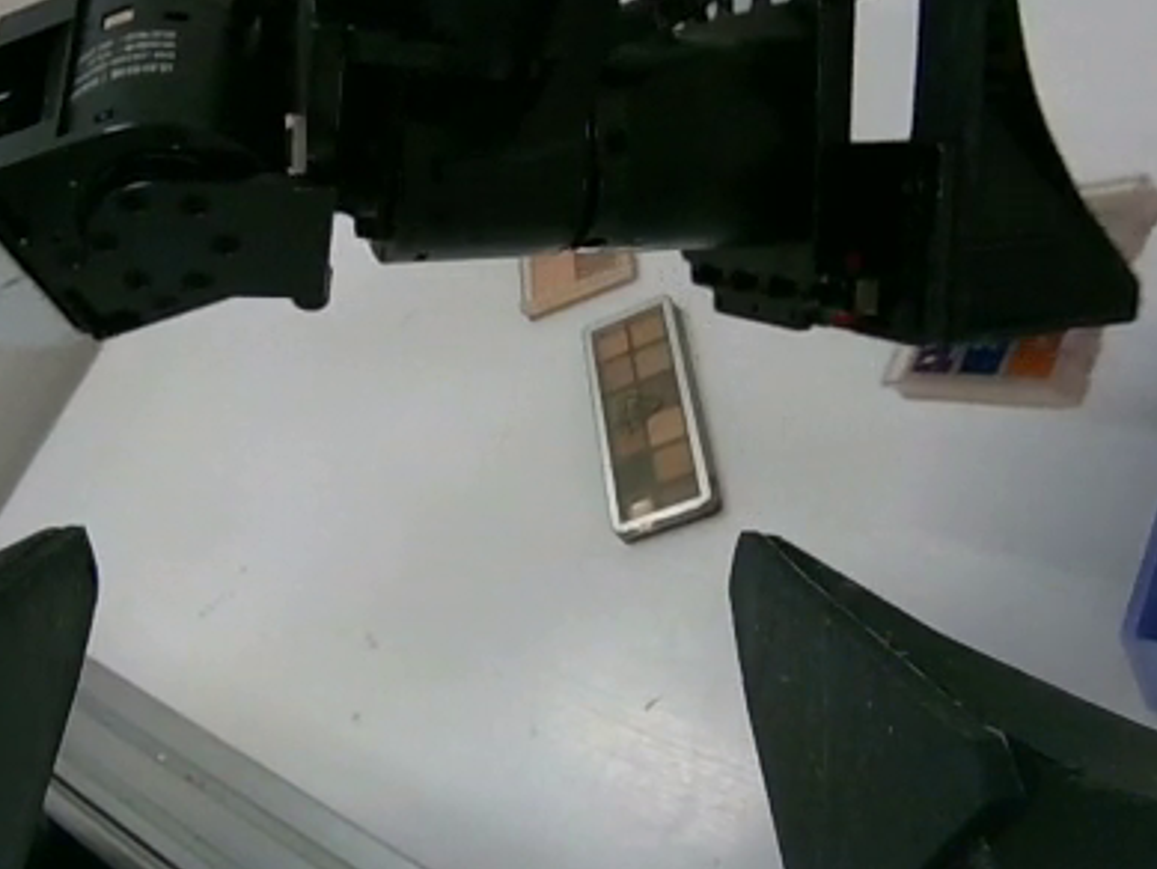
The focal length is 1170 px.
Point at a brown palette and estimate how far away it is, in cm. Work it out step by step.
Position in the image: (646, 418)
Endpoints: (599, 428), (698, 410)
Size in pixels = √((698 − 599)² + (428 − 410)²) = 101 px
Actual size ≈ 5.2 cm
Distance from the camera = focal length × actual size ÷ size in pixels = 1170 × 5.2 ÷ 101 = 60.2 cm
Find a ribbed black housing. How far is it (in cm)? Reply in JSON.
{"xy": [783, 120], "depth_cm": 28.5}
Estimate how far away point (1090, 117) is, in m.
0.536
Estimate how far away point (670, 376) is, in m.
0.589
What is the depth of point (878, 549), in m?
0.491
